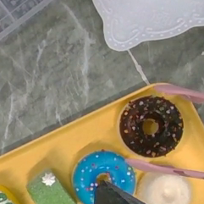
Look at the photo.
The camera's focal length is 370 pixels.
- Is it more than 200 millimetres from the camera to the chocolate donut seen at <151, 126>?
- yes
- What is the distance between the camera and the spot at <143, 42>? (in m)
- approx. 0.457 metres
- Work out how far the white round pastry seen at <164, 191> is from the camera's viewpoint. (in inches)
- approx. 16.1 inches
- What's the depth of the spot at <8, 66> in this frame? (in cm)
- approx. 43.4 centimetres
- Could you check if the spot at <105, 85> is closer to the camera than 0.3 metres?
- no
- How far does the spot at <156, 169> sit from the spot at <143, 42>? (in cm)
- approx. 14.7 centimetres
